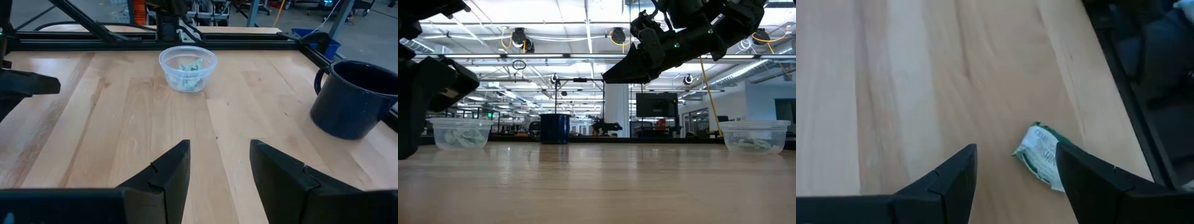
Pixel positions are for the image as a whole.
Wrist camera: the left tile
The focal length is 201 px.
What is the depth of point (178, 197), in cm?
7.6
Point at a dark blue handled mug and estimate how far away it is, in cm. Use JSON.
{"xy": [351, 96], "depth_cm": 26.8}
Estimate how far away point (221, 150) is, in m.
0.27
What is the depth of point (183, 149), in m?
0.09
